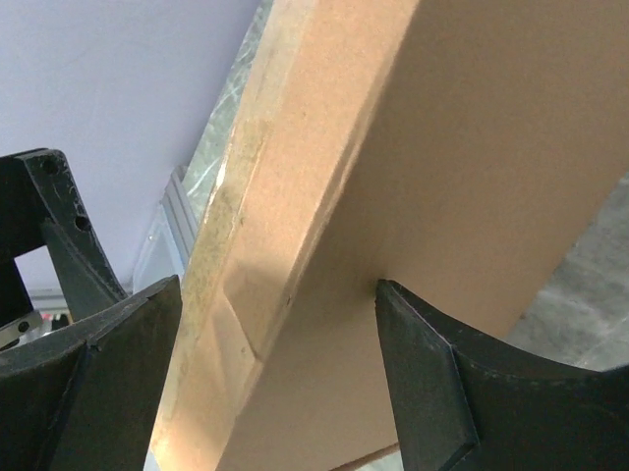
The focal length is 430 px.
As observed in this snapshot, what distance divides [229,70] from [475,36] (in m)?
0.500

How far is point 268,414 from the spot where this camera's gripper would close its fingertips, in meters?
0.049

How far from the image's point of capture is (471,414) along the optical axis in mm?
72

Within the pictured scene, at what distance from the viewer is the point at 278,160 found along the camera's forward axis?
13.4 centimetres

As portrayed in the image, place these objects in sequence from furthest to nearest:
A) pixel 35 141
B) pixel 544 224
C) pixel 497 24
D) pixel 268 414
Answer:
pixel 35 141 → pixel 544 224 → pixel 268 414 → pixel 497 24

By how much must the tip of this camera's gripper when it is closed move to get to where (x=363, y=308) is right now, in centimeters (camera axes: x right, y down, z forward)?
(2.9, 0.8, 0.2)

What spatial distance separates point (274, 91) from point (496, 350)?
0.099 meters

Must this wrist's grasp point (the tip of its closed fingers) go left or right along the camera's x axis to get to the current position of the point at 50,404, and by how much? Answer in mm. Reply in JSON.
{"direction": "left", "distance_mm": 32}

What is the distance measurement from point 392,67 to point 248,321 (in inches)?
3.57

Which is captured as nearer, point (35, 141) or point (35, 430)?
point (35, 430)

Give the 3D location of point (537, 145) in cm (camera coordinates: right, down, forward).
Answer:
(8.1, -3.3, 15.9)

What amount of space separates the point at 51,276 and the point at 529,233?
2.420 feet

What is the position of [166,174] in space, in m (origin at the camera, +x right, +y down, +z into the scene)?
(-0.231, -0.096, 0.653)

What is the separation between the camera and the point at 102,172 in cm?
59.6

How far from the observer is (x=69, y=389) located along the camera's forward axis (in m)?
0.075

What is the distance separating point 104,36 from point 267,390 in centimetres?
47.7

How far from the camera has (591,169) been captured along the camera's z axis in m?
0.198

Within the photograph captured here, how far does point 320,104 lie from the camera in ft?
0.394

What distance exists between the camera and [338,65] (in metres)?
0.115

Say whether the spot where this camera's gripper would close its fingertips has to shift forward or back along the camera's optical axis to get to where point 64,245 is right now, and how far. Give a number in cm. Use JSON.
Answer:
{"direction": "forward", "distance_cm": 5.8}

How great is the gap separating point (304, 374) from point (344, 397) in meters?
0.036

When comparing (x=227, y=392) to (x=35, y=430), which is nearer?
(x=35, y=430)

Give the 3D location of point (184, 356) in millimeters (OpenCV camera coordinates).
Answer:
(-55, 51, 178)

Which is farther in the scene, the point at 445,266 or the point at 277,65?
the point at 445,266

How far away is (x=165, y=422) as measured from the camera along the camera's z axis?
191mm

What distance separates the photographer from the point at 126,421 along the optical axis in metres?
0.100

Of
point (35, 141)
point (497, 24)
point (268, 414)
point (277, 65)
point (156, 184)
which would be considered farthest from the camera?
point (156, 184)
